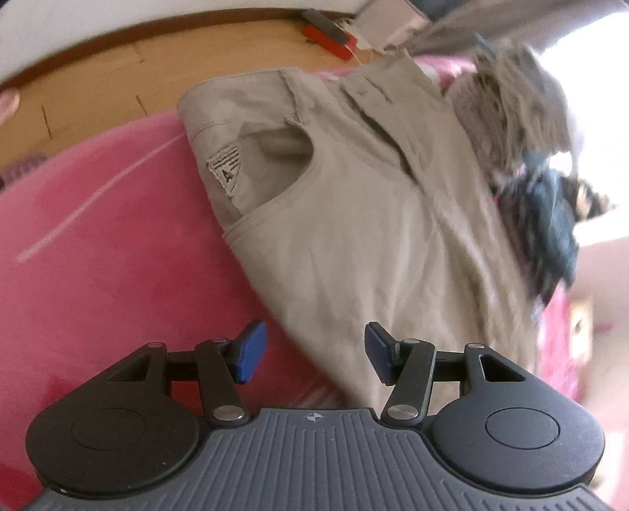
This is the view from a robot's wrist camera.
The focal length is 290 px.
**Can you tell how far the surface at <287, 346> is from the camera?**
The camera is 18.6 cm from the surface at <287, 346>.

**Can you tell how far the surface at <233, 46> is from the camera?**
The camera is 77.8 cm from the surface at <233, 46>.

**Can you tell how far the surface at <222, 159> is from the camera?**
The camera is 15.3 cm from the surface at <222, 159>.

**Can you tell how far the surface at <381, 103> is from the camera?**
The camera is 29.5 cm from the surface at <381, 103>.

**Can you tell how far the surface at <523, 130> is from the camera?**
The camera is 32.7 cm from the surface at <523, 130>.

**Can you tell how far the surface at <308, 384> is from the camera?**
The camera is 18.8 cm from the surface at <308, 384>.

